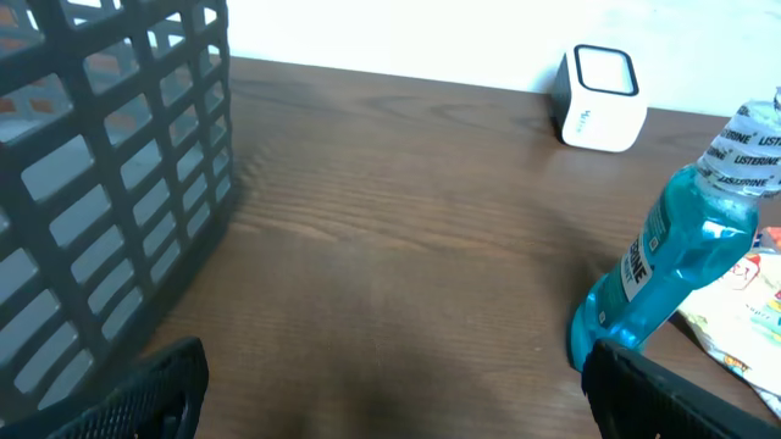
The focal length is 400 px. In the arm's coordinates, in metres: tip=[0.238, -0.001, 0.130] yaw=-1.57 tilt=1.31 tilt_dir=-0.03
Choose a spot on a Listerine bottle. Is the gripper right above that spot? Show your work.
Listerine bottle: at (665, 274)
Going straight down, the gripper lands: below the picture
Offset right in the picture ≈ 0.138 m
Offset up in the picture ≈ 0.076 m
Picture right, in the arm's axes = (cos(yaw), sin(yaw)) = (cos(-1.57), sin(-1.57)) = (0.001, -1.000)
Picture up, in the arm's axes = (-sin(yaw), cos(yaw)) = (1.000, 0.001)
Move = offset right × picture right + offset up × picture up = 0.138 × (0.001, -1.000) + 0.076 × (1.000, 0.001) = (0.076, -0.138) m
Target = tip + move = (0.238, -0.001) + (0.076, -0.138) = (0.314, -0.139) m
Length of the move = √(0.076² + (-0.138)²) = 0.158 m
Lined up (within 0.02 m)? 0.158 ≥ 0.02, so no
